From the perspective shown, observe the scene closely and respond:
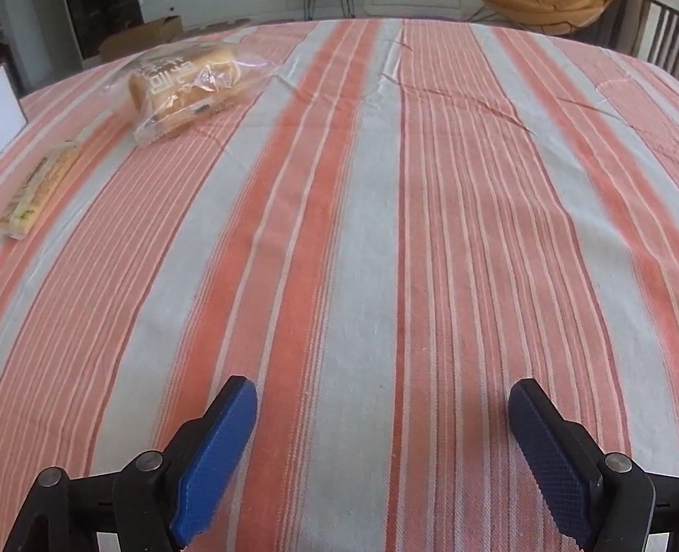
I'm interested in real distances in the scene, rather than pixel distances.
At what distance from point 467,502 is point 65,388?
0.158m

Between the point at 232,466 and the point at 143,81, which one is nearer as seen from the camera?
the point at 232,466

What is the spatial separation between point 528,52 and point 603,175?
22.8cm

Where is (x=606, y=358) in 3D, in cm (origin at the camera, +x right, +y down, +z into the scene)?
(9.7, 3.1, 11.2)

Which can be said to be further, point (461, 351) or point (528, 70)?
point (528, 70)

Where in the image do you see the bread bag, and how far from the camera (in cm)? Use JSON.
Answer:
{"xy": [186, 85], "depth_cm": 20.8}

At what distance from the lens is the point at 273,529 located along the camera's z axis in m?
0.093

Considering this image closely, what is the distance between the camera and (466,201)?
16.9cm

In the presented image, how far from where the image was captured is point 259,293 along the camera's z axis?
147 millimetres

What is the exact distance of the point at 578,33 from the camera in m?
1.563

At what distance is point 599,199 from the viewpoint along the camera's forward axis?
6.50 inches

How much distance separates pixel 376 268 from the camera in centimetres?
14.9

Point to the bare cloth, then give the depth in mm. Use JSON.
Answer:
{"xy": [445, 242], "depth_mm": 155}

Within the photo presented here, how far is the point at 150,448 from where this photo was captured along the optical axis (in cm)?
11.0

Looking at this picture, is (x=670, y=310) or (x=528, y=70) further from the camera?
(x=528, y=70)

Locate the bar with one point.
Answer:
(39, 190)

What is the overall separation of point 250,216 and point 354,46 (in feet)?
0.823

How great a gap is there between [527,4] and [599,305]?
177.8 centimetres

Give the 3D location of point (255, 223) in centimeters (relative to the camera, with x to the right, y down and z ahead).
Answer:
(-3.9, -2.4, 17.2)

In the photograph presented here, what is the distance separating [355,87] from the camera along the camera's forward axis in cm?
25.8
